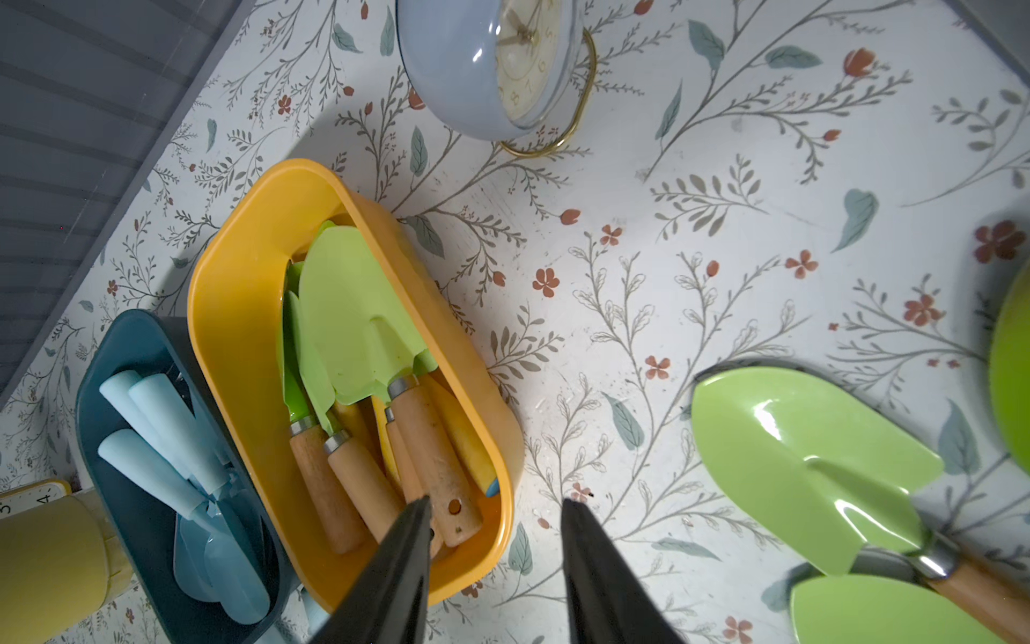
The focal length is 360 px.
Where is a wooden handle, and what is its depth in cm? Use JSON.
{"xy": [456, 511], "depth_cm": 19.1}
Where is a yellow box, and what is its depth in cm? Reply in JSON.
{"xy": [298, 195], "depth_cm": 23.4}
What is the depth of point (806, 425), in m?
0.182
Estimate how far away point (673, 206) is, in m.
0.199
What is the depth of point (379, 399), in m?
0.233
